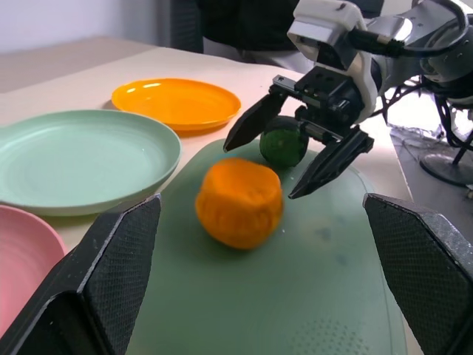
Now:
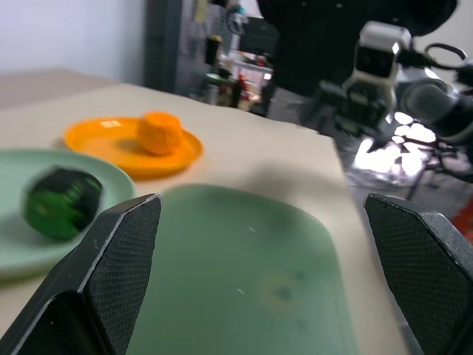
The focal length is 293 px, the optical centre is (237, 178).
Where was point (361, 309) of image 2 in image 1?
hidden
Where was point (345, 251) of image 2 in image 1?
hidden
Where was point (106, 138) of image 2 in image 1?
[149, 99]
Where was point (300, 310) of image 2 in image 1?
[340, 249]
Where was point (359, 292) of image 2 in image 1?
hidden
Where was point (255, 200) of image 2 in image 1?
hidden
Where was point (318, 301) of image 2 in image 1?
[358, 242]
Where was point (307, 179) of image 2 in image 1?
hidden
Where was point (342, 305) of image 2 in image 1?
hidden
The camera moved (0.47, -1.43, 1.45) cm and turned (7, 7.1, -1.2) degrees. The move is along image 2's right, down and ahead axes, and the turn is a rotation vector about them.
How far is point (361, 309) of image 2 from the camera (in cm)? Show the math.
Same point in image 1: hidden, so can't triangulate
Depth ~ 25.1 cm
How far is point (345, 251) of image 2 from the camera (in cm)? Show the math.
Same point in image 1: hidden, so can't triangulate
Depth ~ 32.2 cm
